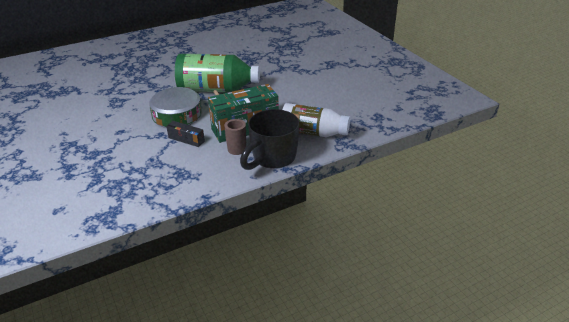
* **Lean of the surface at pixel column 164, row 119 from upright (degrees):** 0°
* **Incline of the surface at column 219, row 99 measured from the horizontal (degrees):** 0°
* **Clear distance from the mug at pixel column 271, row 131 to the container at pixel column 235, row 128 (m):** 0.008 m
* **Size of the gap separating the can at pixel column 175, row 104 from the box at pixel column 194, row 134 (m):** 0.010 m
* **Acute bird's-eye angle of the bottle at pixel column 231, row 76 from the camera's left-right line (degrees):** 4°
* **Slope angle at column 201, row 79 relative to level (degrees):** 82°
